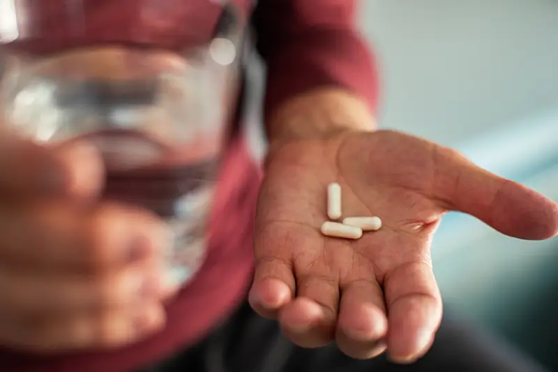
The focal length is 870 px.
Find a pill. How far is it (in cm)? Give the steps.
Pixel: (340, 230)
Opposite edges: (321, 227), (361, 234)
Apparent size = sqrt((361 - 321)^2 + (234 - 227)^2) = 41 px
True size ≈ 1.8 cm
Distance = focal length * true size / apparent size = 870 * 1.8 / 41 = 38.2 cm
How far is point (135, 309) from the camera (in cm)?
45.1
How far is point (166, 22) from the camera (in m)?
0.463
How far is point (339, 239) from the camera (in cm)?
39.0
